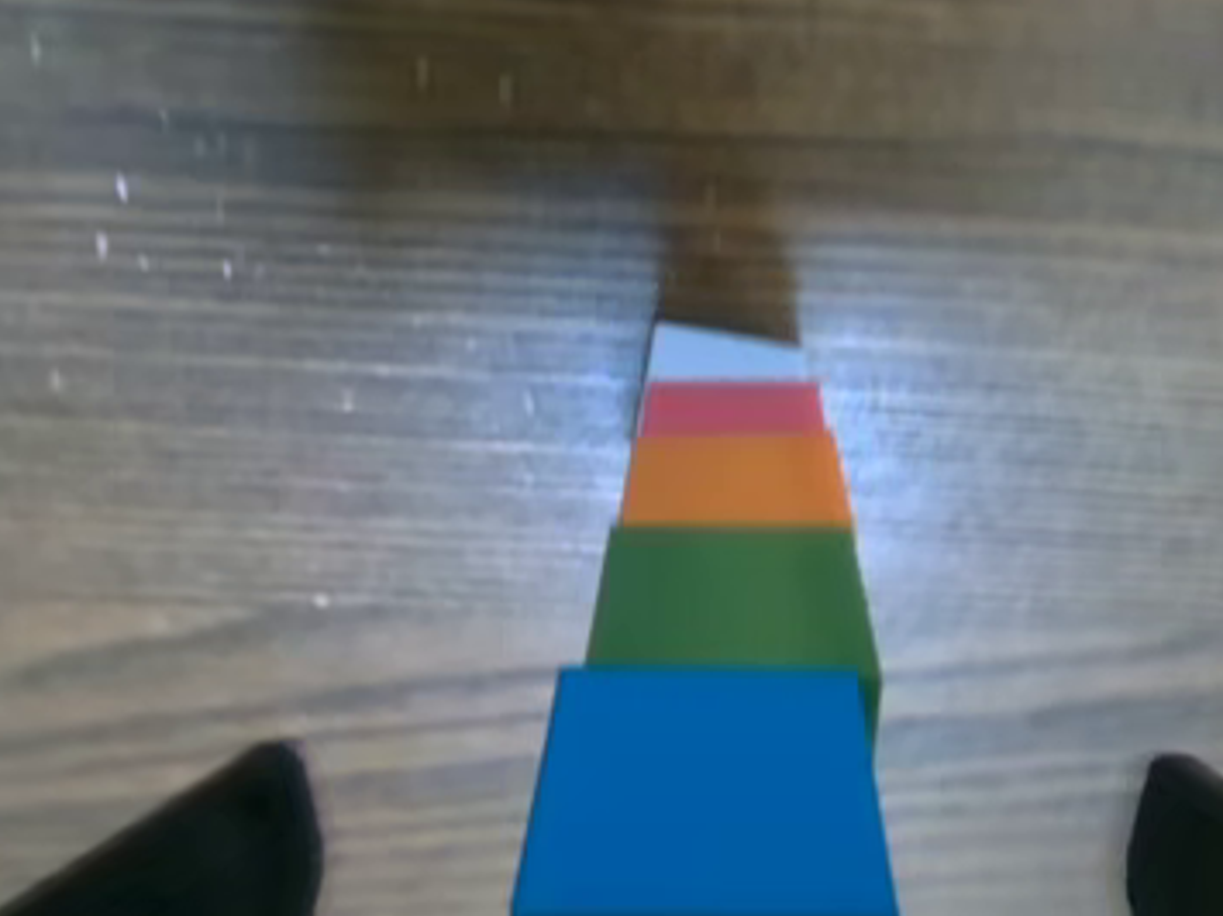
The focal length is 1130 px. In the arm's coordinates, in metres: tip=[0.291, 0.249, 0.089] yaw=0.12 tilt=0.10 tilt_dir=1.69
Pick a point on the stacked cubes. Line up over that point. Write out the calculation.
Stacked cubes: at (721, 625)
Where the gripper would land: (718, 809)
Error right in the image: about 0.001 m
Error up in the image: about 0.013 m
Image right, in the arm's axes = (cos(yaw), sin(yaw)) = (cos(0.12), sin(0.12)) = (0.993, 0.120)
Image up, in the arm's axes = (-sin(yaw), cos(yaw)) = (-0.120, 0.993)
Move = error right * image right + error up * image up = 0.001 * (0.993, 0.120) + 0.013 * (-0.120, 0.993) = (-0.001, 0.013) m
Goal = tip + move = (0.291, 0.249) + (-0.001, 0.013) = (0.290, 0.262) m
Distance to move = sqrt((-0.001)^2 + 0.013^2) = 0.013 m
Lined up to begin with (within 0.02 m)? 0.013 < 0.02, so yes
